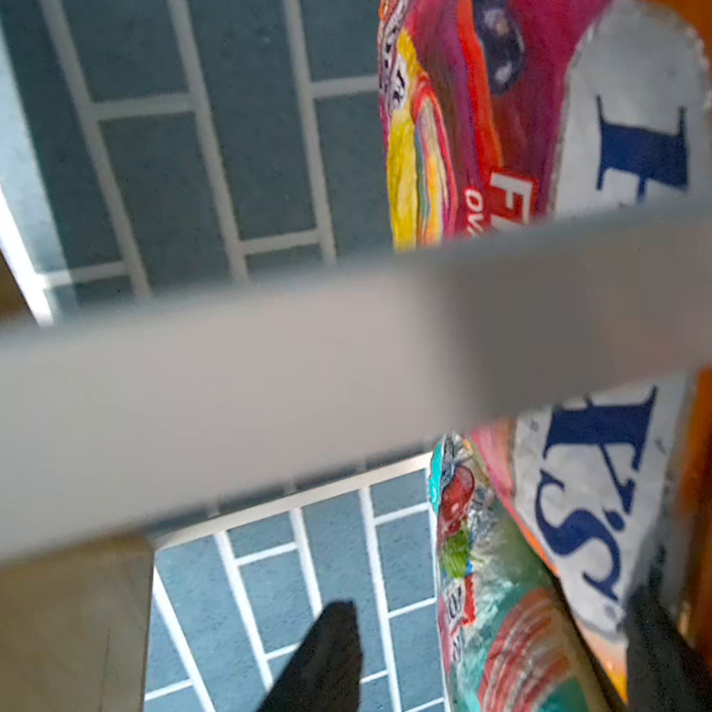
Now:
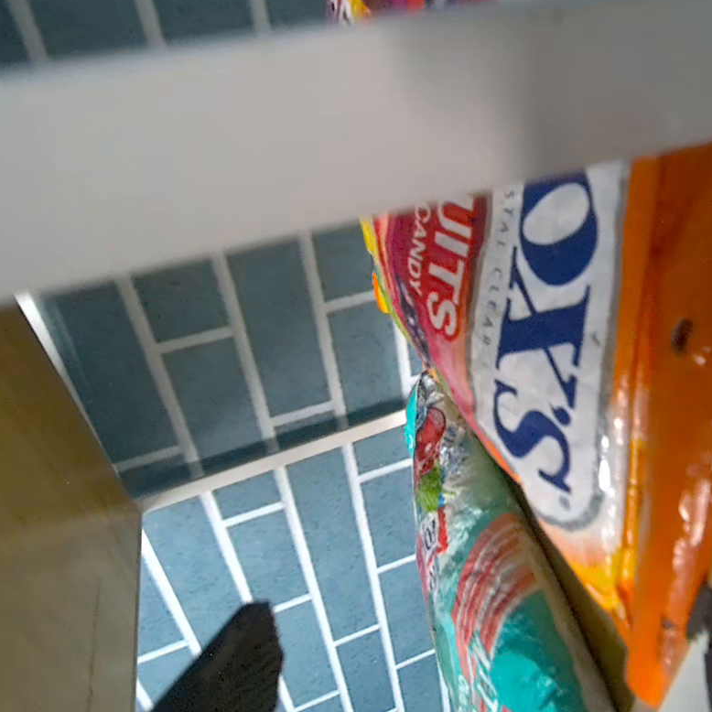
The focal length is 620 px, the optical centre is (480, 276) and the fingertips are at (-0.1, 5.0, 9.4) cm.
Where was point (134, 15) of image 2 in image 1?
[177, 56]
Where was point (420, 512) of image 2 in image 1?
[444, 574]
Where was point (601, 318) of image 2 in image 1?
[669, 424]
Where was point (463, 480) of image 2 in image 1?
[492, 547]
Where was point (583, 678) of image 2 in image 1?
out of view
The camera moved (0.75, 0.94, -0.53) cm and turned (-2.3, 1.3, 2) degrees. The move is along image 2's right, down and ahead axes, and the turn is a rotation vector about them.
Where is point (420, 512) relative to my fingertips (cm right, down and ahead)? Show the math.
Same point in image 1: (444, 574)
Lens distortion: small, but non-square pixels can throw off triangulation
Depth by eye ≈ 22.5 cm
Right of the camera ≈ -2.2 cm
Down from the camera ≈ 8.0 cm
From the fingertips = (right, down, depth) − fingertips = (-2.2, 8.0, 22.5) − (-0.1, 5.0, 9.4) = (-2.1, 3.0, 13.1) cm
Between the fingers? no
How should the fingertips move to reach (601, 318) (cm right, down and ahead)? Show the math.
Same point in image 1: (669, 424)
Lens distortion: small, but non-square pixels can throw off triangulation
Depth by eye ≈ 9.6 cm
Right of the camera = (x − centre x) × depth / focal length = (601 − 480) × 9.6 / 620 = 1.9 cm
Down from the camera = (y − centre y) × depth / focal length = (318 − 276) × 9.6 / 620 = 0.7 cm
From the fingertips = (right, down, depth) − fingertips = (1.9, 0.7, 9.6) − (-0.1, 5.0, 9.4) = (2.0, -4.3, 0.2) cm
Between the fingers? no
